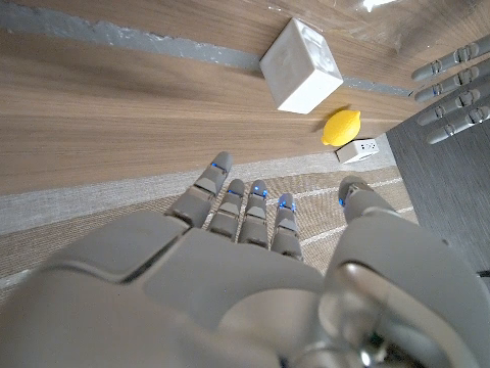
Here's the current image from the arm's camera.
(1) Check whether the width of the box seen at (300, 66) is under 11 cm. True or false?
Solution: True.
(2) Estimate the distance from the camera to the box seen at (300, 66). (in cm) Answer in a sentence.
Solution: The box seen at (300, 66) is at a depth of 20.6 cm.
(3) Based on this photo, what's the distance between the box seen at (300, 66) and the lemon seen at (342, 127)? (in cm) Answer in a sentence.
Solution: Measured point to point, the box seen at (300, 66) and the lemon seen at (342, 127) are 25.1 cm apart.
